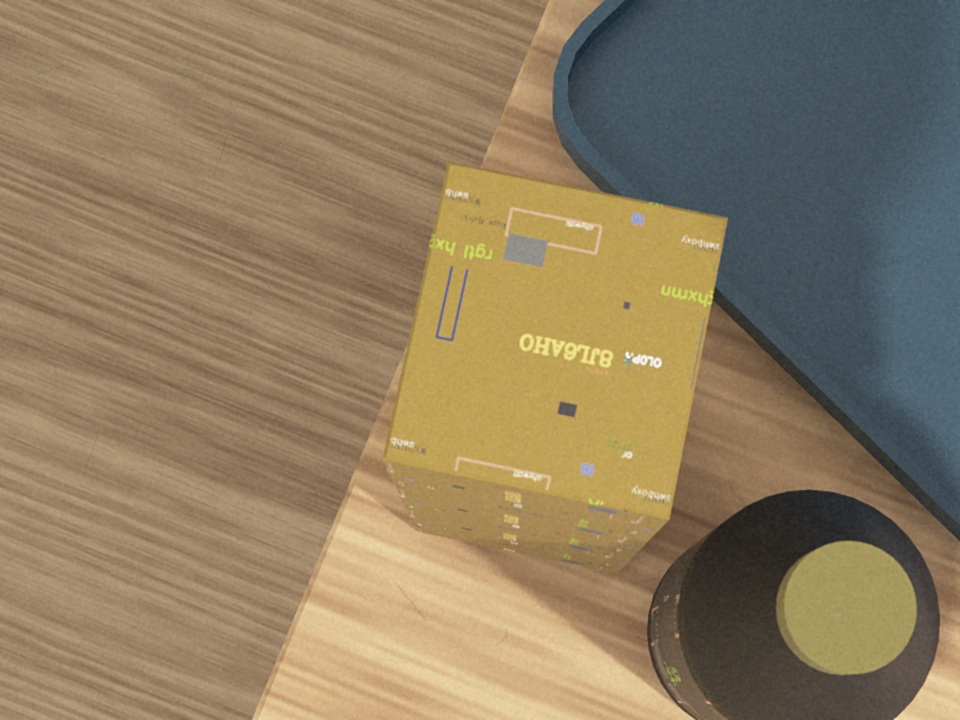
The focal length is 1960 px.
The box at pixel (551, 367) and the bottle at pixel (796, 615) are 7.9 cm apart.
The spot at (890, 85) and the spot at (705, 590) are 23.0 cm apart.
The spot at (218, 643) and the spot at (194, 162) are 34.2 cm apart.
